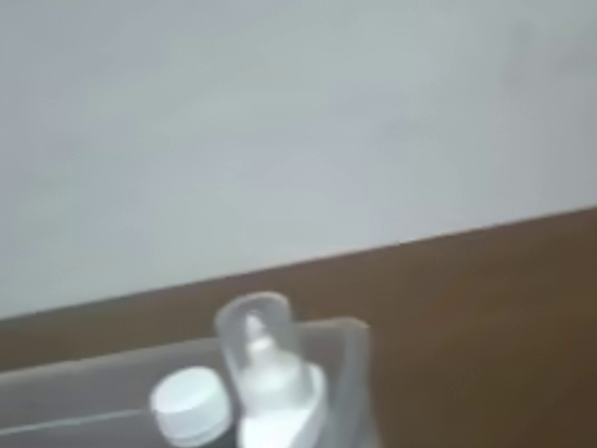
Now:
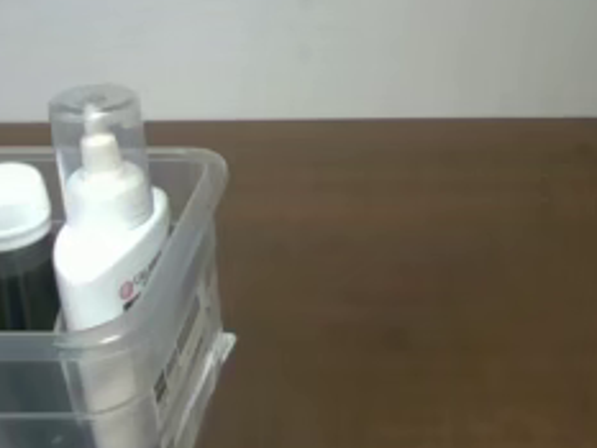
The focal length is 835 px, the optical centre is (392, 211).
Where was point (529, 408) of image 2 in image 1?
out of view
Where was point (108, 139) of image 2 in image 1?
[267, 342]
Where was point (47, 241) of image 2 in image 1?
[231, 432]
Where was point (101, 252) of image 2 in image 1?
[277, 436]
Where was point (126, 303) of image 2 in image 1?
out of view
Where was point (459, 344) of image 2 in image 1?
out of view
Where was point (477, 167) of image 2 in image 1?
out of view
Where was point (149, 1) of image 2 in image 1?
[277, 161]
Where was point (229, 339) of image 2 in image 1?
out of view
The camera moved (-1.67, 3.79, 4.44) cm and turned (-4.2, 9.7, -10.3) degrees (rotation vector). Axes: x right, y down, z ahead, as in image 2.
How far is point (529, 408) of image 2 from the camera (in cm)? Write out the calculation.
Match in image 1: out of view, so can't triangulate
Estimated depth ≈ 35.2 cm
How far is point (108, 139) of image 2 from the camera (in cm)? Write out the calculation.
Match in image 1: (267, 342)
Lens distortion: small
Corrected for the turn = (267, 342) rotated by (4.2, -9.7, 10.3) degrees = (103, 246)
Shift in y = 246 - 139 = 107 px
Pixels from centre = 246 - 211 = 35 px
Depth = (focal length × move down - pixels from centre × move ahead) / shift = (835 × 3.79 - 35 × 4.44) / 107 = (3164.65 - 155.4) / 107 = 3009.25 / 107 = 28.1 cm
